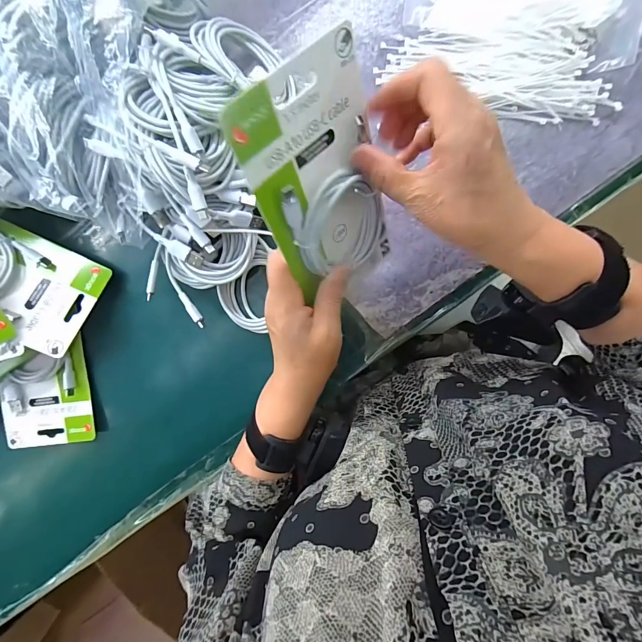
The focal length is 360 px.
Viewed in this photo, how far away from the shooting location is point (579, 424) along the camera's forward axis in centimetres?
19.3

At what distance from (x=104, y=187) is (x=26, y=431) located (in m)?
0.296

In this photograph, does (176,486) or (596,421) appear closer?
(596,421)

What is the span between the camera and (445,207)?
22.3 centimetres

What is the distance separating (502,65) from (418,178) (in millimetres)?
185

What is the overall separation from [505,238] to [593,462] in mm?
134

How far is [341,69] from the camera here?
0.212m

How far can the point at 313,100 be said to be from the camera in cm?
20.8

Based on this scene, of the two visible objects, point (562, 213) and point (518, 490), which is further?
point (562, 213)

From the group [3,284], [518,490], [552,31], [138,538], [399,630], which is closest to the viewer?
[399,630]

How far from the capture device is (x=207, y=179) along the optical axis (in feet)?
0.971

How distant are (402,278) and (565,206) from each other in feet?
0.525

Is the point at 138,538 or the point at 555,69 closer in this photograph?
the point at 555,69

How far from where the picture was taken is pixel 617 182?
325 millimetres

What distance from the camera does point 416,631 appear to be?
0.519 feet

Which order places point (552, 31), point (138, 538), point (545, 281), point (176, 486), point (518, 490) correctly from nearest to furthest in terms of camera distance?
point (518, 490) < point (545, 281) < point (552, 31) < point (176, 486) < point (138, 538)

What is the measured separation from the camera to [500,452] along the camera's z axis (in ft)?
0.672

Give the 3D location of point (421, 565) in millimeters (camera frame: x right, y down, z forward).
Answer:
(50, 123, 181)

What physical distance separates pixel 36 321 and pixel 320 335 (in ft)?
0.938

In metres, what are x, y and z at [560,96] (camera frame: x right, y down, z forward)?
(0.209, -0.196, 0.314)

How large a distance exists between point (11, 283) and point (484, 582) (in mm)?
440

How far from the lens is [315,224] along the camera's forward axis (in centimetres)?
24.1

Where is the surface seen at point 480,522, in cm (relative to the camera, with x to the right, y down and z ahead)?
(8.5, 10.7, 19.1)
